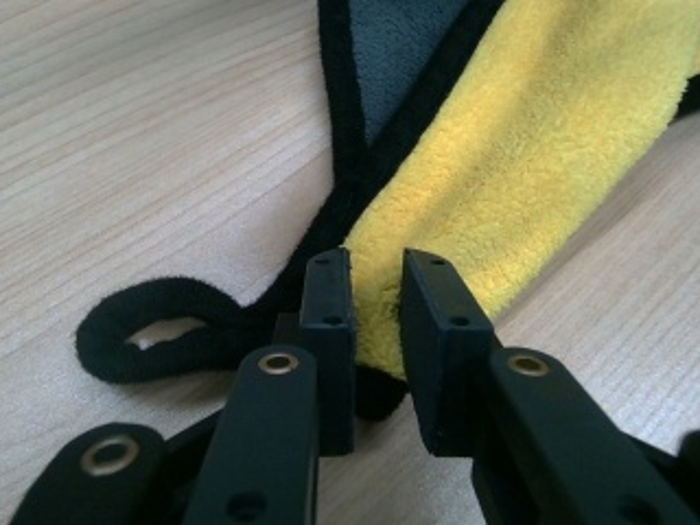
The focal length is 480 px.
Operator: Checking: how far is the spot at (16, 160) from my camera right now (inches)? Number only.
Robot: 5.1
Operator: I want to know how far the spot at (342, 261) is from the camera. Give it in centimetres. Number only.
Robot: 9.4
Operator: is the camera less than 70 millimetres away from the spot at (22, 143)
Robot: No.
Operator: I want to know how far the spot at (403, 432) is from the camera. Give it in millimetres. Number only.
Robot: 102
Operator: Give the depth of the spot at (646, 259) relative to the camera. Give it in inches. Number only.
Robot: 5.4
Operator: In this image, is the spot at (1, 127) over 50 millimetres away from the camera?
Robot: Yes.
